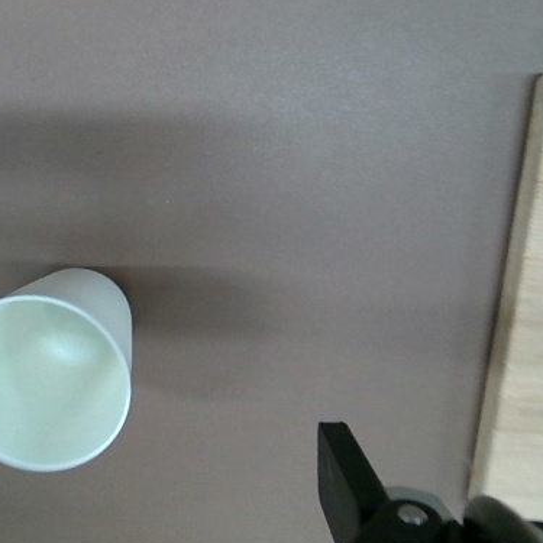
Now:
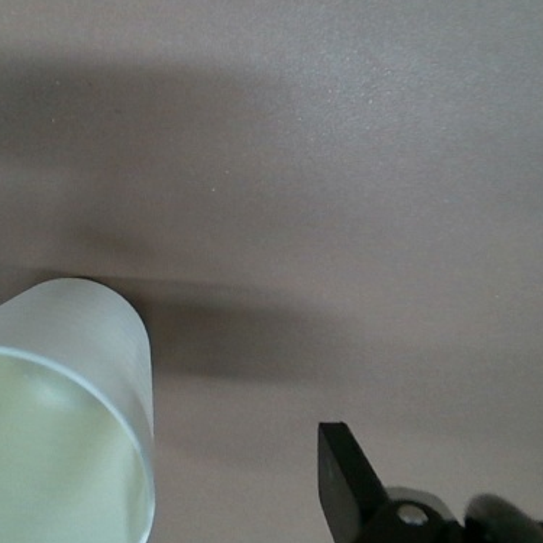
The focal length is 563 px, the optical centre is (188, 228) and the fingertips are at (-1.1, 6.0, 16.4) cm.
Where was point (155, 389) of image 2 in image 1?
[138, 345]
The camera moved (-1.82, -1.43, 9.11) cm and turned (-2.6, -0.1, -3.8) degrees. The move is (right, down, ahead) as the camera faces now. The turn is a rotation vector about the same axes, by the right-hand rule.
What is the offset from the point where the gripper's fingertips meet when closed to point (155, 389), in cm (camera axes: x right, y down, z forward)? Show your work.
In image 1: (138, 345)
Lens distortion: small
With the camera's turn undone = (138, 345) rotated by (2.6, 0.1, 3.8) degrees = (133, 315)
Parallax in y = 315 − 389 = -74 px
Pixels from centre = 315 − 228 = 87 px
Depth = (focal length × move down − pixels from centre × move ahead) ÷ parallax = (563 × (-1.43) − 87 × 9.11) ÷ (-74) = (-805.09 − 792.57) ÷ (-74) = -1597.66 ÷ (-74) = 21.6 cm
Right of the camera = (x − centre x) × depth ÷ focal length = (155 − 188) × 21.6 ÷ 563 = -1.3 cm
Down from the camera = (y − centre y) × depth ÷ focal length = (389 − 228) × 21.6 ÷ 563 = 6.2 cm
From the fingertips = (right, down, depth) − fingertips = (-1.3, 6.2, 21.6) − (-1.1, 6.0, 16.4) = (-0.2, 0.2, 5.2) cm
Between the fingers? no
